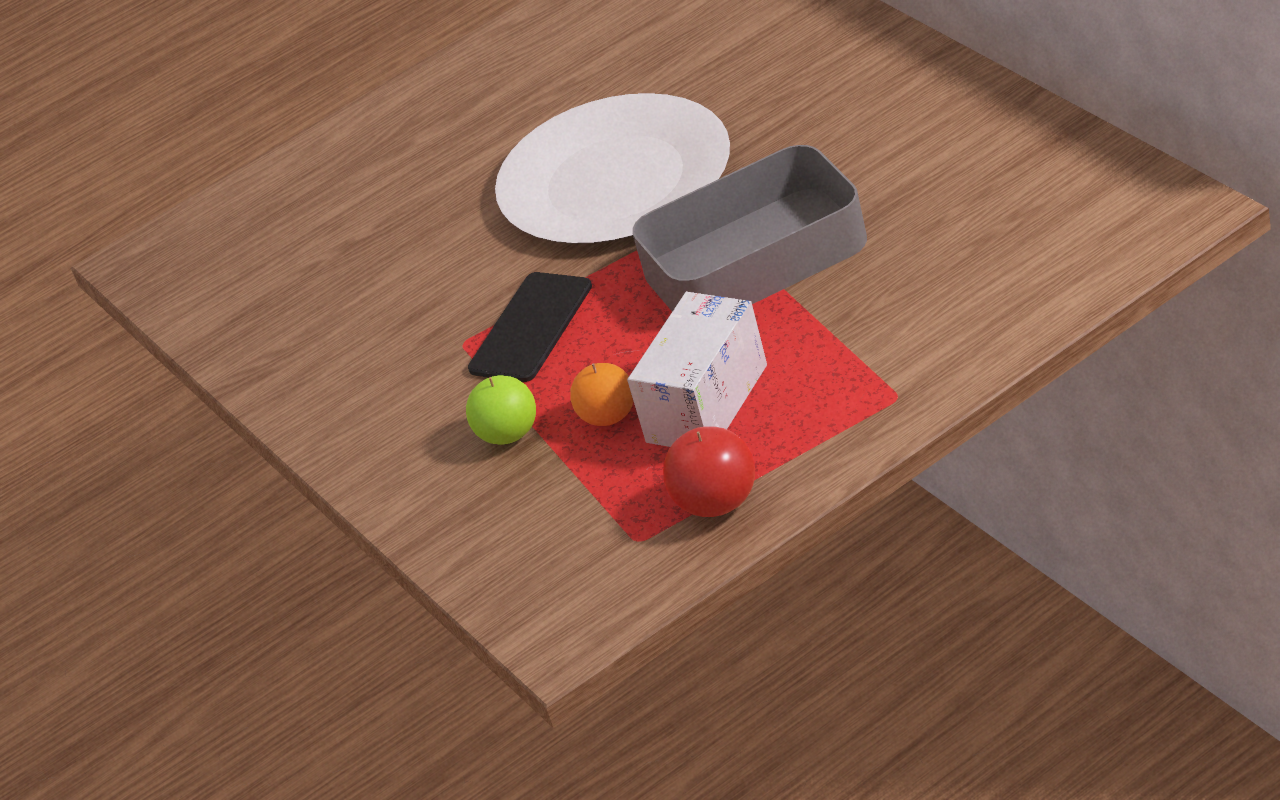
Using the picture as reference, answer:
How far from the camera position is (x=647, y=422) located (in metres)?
2.63

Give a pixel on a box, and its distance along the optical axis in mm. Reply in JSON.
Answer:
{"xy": [697, 367], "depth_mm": 2588}

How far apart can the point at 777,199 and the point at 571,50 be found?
0.41m

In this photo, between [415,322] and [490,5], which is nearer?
[415,322]

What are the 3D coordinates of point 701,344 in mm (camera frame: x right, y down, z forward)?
(56, -51, 2611)

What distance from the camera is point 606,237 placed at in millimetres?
2867

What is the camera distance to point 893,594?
12.230 ft

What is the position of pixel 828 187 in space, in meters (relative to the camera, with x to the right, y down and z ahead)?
(0.188, -0.212, 2.851)

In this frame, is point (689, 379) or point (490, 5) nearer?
point (689, 379)

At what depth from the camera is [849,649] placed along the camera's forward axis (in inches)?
144.56

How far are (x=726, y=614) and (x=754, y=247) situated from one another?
3.397 feet

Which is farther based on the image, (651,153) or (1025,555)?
(1025,555)

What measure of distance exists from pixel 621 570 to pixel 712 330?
0.25m

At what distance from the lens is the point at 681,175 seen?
294.2 centimetres

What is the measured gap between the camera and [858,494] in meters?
2.54

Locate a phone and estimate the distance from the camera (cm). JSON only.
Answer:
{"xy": [530, 326], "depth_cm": 280.4}

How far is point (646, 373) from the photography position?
259.7cm

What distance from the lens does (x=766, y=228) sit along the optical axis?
9.338ft

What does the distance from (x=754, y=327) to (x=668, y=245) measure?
0.731ft
